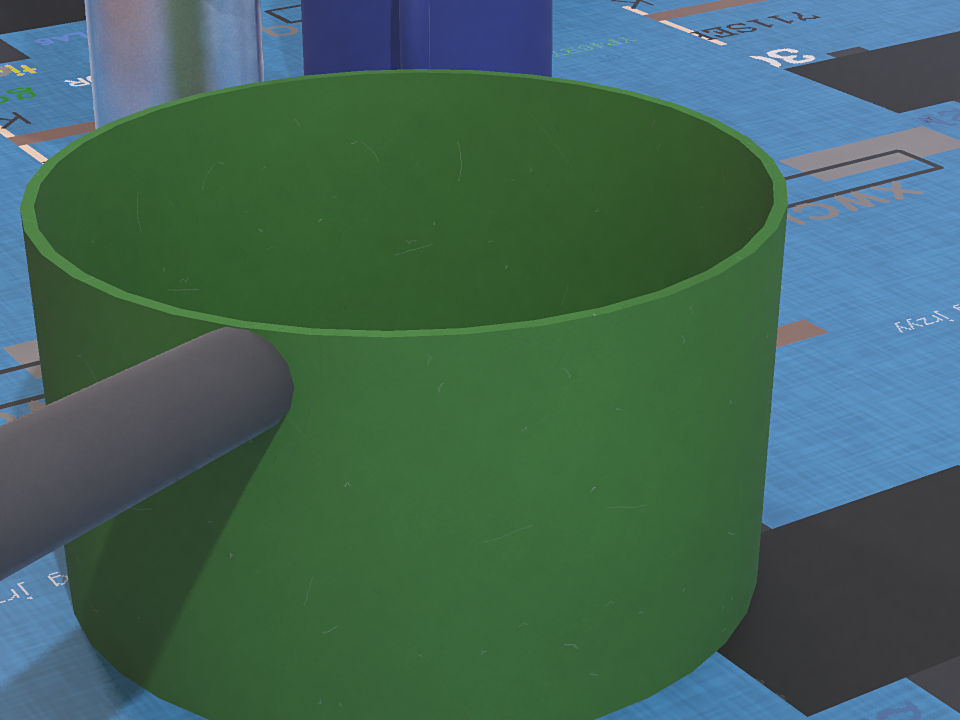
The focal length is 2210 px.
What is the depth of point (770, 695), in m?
0.477
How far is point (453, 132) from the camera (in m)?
0.575
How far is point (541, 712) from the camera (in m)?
0.462
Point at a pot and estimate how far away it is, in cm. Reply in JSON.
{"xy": [401, 452], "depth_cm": 42.9}
